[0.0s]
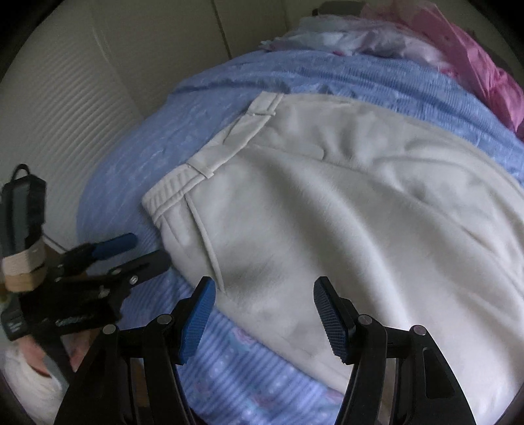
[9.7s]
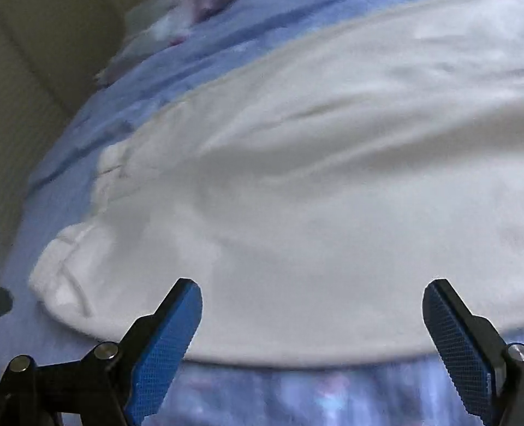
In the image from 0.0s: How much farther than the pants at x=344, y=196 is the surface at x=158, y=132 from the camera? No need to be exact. 23 cm behind.
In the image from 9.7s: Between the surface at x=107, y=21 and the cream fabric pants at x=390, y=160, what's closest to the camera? That would be the cream fabric pants at x=390, y=160.
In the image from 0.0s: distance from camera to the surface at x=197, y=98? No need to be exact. 47 cm or so.
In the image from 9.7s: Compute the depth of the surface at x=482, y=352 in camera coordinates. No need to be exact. Estimated at 6 cm.
